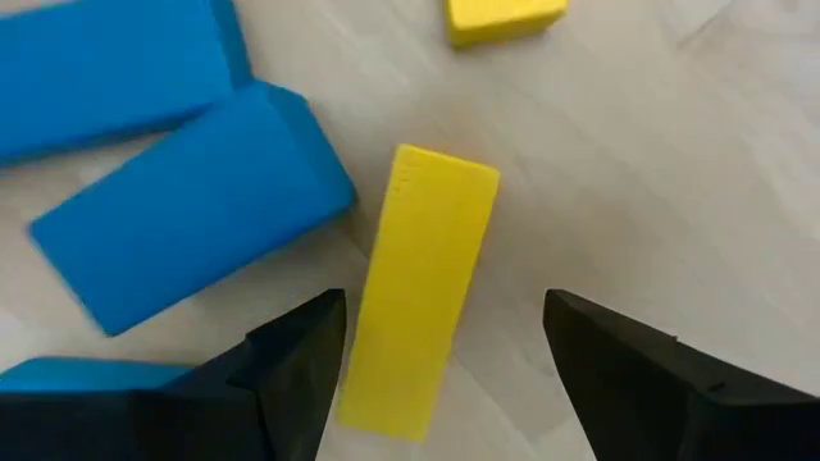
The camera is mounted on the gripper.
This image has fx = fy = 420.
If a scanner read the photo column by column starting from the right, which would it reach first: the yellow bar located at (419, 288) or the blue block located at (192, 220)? the yellow bar
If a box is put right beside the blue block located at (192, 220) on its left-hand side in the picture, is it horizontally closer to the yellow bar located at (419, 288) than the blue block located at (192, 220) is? no
